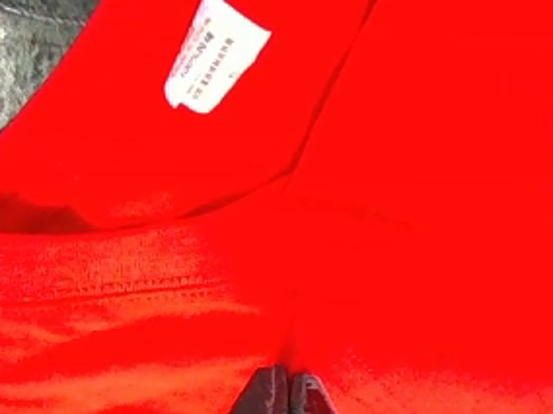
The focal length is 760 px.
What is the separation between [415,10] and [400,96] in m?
0.022

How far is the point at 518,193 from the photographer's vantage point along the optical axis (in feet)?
0.733

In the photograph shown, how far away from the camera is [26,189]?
202 mm

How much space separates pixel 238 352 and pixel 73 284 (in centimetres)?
5.1

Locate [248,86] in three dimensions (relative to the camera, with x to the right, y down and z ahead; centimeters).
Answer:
(-0.7, -3.1, 20.3)

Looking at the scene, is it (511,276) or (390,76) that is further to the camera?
(511,276)

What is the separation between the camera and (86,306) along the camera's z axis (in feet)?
0.660

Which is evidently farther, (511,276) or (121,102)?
(511,276)

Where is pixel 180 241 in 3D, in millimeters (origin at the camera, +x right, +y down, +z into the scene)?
(-26, 10, 206)

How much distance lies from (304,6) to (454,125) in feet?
0.173

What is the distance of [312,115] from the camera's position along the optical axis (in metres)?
0.211

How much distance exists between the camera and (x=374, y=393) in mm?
234

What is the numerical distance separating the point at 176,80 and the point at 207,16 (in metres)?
0.018

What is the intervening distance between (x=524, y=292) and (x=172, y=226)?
11.1cm

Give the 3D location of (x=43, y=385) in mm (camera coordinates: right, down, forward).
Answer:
(-64, 49, 207)

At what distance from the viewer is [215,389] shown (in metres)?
0.218

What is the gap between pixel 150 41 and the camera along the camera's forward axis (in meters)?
0.196

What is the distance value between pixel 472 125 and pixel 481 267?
44 millimetres

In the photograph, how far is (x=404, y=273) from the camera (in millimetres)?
225

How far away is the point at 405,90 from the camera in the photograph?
0.210 m
